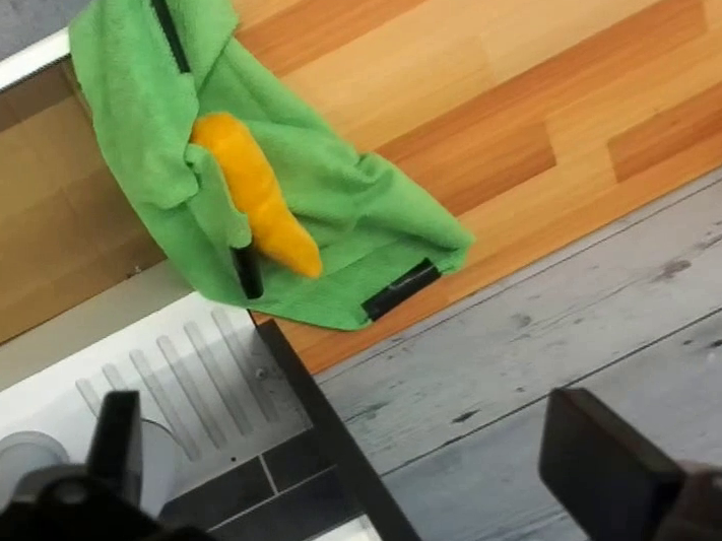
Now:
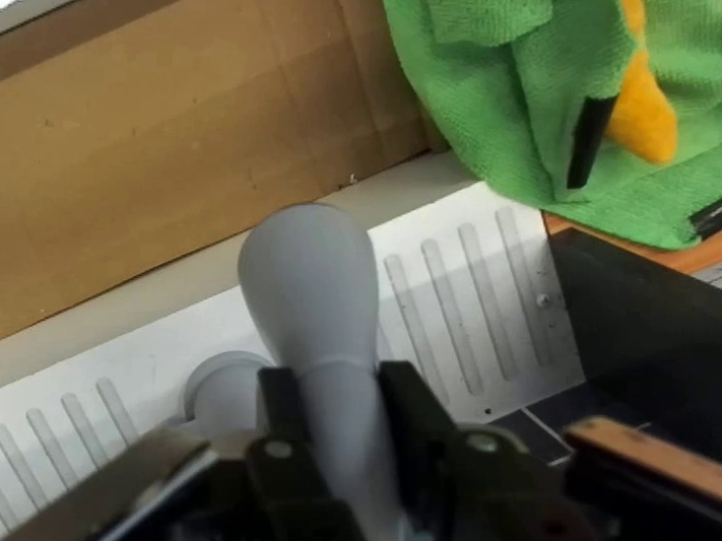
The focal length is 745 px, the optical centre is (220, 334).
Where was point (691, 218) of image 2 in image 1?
[363, 305]
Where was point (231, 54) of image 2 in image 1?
[17, 184]
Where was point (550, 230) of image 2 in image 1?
[257, 322]
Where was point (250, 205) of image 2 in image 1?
[52, 298]
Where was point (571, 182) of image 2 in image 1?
[249, 295]
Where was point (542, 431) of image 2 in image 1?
[265, 475]
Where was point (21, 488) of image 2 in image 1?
out of view
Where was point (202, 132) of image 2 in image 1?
[3, 245]
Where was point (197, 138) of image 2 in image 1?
[0, 251]
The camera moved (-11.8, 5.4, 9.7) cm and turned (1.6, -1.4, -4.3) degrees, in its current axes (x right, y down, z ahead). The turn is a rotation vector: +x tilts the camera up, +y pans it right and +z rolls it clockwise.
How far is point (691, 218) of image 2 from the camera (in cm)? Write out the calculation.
Same point in image 1: (363, 305)
Lens distortion: small
Corrected for the turn = (363, 305) rotated by (-1.6, 1.4, 4.3) degrees = (383, 337)
Parallax in x = 383 - 691 = -308 px
Pixels from centre = 383 - 220 = 163 px
Depth = (focal length × move right - pixels from centre × move ahead) / parallax = (745 × (-11.8) - 163 × 9.7) / (-308) = (-8791 - 1581.1) / (-308) = -10372.1 / (-308) = 33.7 cm
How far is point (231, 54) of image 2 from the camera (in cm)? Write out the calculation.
Same point in image 1: (17, 184)
Lens distortion: small
Corrected for the turn = (17, 184) rotated by (-1.6, 1.4, 4.3) degrees = (48, 192)
Parallax in x = 48 - 231 = -183 px
Pixels from centre = 48 - 220 = -172 px
Depth = (focal length × move right - pixels from centre × move ahead) / parallax = (745 × (-11.8) - (-172) × 9.7) / (-183) = (-8791 - (-1668.4)) / (-183) = -7122.6 / (-183) = 38.9 cm
